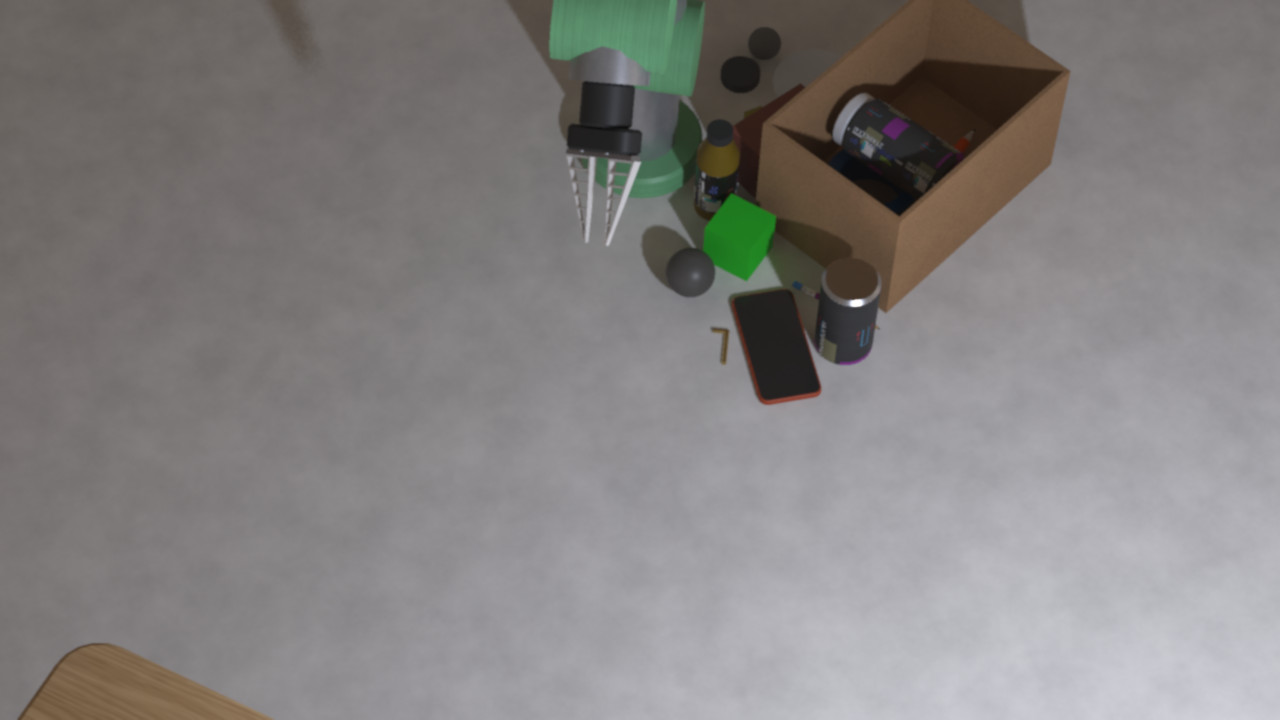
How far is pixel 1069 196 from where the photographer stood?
3.797 metres

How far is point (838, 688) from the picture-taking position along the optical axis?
11.195ft

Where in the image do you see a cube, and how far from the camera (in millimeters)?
(739, 237), 3675 millimeters

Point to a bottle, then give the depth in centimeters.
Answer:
(715,169), 368.2 centimeters

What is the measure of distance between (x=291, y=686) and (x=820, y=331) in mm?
713

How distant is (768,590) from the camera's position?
347.9cm

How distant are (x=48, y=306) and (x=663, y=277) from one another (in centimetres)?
69.6

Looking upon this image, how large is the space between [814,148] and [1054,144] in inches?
11.09

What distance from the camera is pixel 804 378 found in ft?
11.903

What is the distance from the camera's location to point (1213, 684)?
11.246 ft

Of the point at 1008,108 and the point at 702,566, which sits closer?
the point at 702,566

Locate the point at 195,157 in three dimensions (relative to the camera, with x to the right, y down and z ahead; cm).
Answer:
(-51.8, -23.6, 379.4)

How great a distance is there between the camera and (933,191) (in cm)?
357.9

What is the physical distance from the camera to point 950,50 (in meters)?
3.816

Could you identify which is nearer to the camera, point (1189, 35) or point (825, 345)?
point (825, 345)

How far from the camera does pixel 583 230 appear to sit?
11.141 ft

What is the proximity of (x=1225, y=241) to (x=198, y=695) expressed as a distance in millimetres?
1461

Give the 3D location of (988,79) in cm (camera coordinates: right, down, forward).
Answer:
(40.7, -32.7, 379.8)
